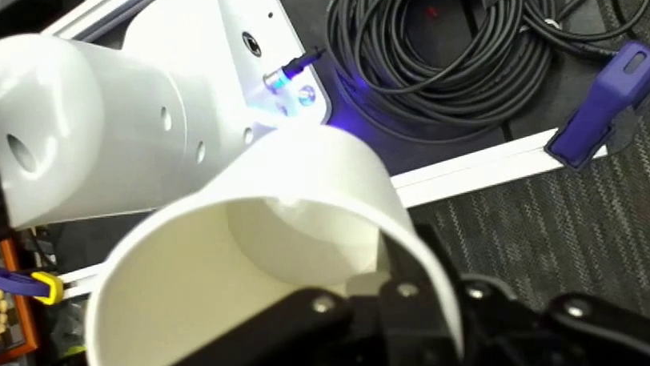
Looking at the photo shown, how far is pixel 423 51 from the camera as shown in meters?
0.450

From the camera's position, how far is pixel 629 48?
1.074ft

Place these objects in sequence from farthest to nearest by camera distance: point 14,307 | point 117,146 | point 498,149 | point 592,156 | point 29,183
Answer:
point 14,307 > point 498,149 > point 592,156 > point 117,146 > point 29,183

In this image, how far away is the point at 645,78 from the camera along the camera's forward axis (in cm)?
32.3

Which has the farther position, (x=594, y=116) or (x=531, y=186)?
(x=531, y=186)

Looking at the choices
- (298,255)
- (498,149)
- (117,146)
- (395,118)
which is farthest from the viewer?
(395,118)

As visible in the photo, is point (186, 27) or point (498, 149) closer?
point (498, 149)

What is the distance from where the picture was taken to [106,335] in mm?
135

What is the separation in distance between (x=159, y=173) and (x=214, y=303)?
0.206m

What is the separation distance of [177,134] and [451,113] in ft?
0.601

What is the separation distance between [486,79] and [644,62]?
97mm

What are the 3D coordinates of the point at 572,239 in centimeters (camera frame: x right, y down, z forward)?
(51.4, 11.9, 123.6)

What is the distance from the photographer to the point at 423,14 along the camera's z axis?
44.9cm

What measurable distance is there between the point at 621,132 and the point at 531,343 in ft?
1.060

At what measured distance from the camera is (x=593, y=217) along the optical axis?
48.00 inches

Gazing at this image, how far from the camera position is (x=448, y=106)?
401mm

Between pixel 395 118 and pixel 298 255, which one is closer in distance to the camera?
pixel 298 255

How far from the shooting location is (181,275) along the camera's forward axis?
17.2 cm

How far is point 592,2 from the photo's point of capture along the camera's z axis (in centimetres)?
41.2

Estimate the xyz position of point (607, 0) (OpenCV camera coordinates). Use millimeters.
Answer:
(190, -123, 408)

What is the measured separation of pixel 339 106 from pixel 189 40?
0.432ft

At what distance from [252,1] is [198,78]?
0.409 feet

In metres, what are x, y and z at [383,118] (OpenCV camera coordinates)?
(0.043, -0.048, 0.439)
